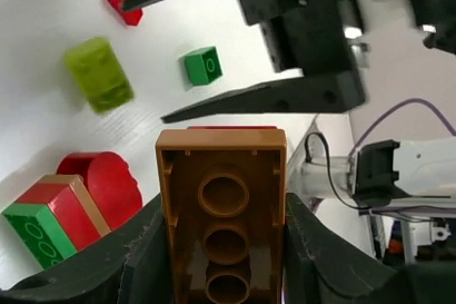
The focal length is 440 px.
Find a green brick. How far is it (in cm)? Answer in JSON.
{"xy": [36, 224], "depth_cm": 25.5}
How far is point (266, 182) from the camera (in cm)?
11.6
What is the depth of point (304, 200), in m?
0.67
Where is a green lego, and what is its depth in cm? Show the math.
Position in the image: (92, 62)
Edges: (82, 43), (115, 107)
Size in the image = √((115 - 82)² + (107 - 43)²) = 72 px
Real size ≈ 5.0 cm
Depth = focal length · real size / size in the image = 440 · 5.0 / 72 = 30.6 cm
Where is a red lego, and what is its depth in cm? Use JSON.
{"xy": [105, 173], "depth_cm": 29.7}
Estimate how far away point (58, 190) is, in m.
0.27
